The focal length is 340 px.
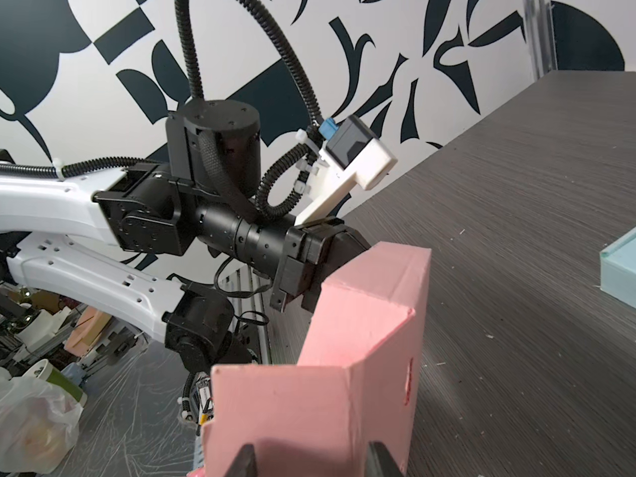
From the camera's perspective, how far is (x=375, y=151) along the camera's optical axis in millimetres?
251

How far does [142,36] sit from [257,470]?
67.6cm

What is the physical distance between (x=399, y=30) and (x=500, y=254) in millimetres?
467

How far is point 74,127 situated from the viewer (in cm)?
60.6

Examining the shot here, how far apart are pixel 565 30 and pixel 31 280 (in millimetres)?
963

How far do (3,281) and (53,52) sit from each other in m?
0.367

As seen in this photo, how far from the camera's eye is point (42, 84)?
0.573 meters

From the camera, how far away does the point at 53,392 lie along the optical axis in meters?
0.580

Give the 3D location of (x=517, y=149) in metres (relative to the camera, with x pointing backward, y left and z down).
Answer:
(-0.570, -0.326, -0.134)

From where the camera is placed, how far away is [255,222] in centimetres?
29.3

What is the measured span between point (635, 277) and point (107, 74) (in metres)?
0.754

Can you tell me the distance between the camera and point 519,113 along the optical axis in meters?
0.651

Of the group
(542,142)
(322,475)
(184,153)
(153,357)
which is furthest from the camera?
(153,357)

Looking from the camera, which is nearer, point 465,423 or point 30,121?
point 465,423

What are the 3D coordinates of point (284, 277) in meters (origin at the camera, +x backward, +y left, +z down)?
(-0.257, 0.027, 0.029)

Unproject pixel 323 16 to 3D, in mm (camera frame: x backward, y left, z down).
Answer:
(-640, -9, -371)

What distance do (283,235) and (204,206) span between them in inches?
3.19

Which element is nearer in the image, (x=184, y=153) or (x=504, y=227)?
(x=184, y=153)

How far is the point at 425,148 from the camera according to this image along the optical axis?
0.781 metres

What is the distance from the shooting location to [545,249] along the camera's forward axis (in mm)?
398

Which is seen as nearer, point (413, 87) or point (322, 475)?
point (322, 475)

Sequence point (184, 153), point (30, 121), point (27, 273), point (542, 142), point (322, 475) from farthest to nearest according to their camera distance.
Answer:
point (30, 121), point (542, 142), point (27, 273), point (184, 153), point (322, 475)

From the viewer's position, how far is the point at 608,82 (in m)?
0.579
